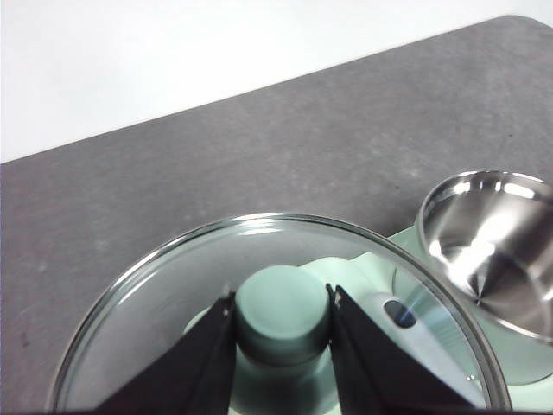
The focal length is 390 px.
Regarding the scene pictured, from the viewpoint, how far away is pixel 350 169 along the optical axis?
1.779 feet

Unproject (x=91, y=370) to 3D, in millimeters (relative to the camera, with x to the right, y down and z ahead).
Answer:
(-71, 60, 145)

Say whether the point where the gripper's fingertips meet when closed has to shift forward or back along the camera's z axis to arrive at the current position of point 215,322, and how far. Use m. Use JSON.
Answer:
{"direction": "back", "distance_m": 0.024}

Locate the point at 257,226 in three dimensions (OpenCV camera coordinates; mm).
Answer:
(-13, 9, 190)

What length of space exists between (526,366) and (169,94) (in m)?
0.540

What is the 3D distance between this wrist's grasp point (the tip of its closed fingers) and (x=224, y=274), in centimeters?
6.0

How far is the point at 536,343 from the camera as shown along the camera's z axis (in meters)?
0.253

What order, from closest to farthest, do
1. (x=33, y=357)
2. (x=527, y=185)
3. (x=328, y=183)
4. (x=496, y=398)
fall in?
(x=496, y=398) → (x=527, y=185) → (x=33, y=357) → (x=328, y=183)

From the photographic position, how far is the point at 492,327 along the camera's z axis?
26.0 centimetres

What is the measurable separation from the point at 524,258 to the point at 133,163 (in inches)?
18.76

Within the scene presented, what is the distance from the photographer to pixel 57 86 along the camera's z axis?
500 mm

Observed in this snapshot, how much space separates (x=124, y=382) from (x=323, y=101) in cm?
56.2

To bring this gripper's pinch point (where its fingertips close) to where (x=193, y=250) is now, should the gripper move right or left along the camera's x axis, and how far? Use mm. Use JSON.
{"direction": "left", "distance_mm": 42}

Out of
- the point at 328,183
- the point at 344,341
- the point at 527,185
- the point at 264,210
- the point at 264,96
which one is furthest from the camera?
the point at 264,96

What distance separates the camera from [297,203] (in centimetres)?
50.1

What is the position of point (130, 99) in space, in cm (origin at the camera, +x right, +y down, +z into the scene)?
(-21.8, -15.4, 56.2)

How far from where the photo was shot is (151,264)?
6.75 inches

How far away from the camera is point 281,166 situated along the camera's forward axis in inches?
21.41

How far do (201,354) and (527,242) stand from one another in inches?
14.74

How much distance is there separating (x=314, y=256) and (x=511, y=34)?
0.854 metres

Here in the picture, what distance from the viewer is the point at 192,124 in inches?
23.51

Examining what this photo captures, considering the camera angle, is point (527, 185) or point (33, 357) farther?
point (33, 357)

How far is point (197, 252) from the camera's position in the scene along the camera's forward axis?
0.588 feet

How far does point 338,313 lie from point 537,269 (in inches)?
13.74

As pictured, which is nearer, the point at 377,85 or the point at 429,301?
the point at 429,301

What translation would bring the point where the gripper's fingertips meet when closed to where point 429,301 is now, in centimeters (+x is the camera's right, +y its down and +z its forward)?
(5.9, 0.9, 3.9)
